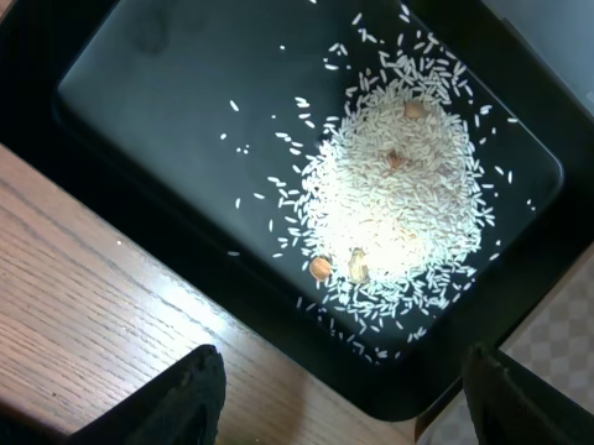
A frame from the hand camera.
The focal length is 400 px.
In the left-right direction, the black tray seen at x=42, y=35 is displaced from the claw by 13.9 cm left.
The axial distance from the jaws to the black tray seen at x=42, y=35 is 13.5 cm.
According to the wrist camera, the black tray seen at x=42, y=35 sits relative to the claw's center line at 6.9 cm up.
